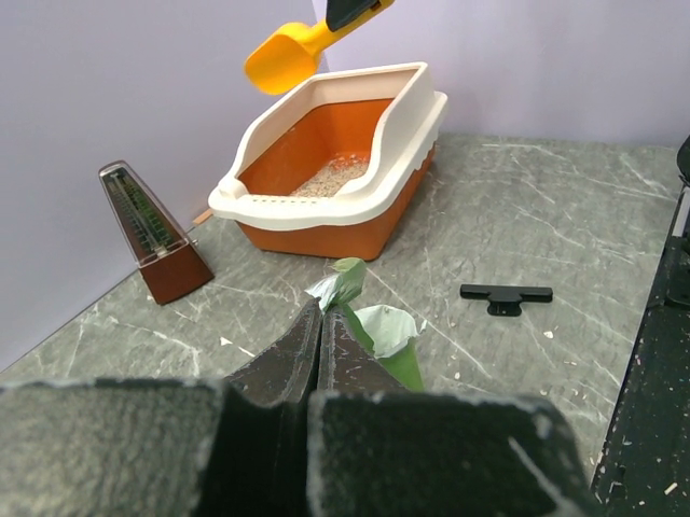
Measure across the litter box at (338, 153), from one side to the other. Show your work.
Actual size: about 27.6 cm
Opposite edges: (264, 112), (412, 194)
Size in pixels = sqrt((412 - 264)^2 + (194 - 112)^2) = 169 px
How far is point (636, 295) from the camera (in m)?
0.447
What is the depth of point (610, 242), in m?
0.513
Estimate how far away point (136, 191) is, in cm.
57.8
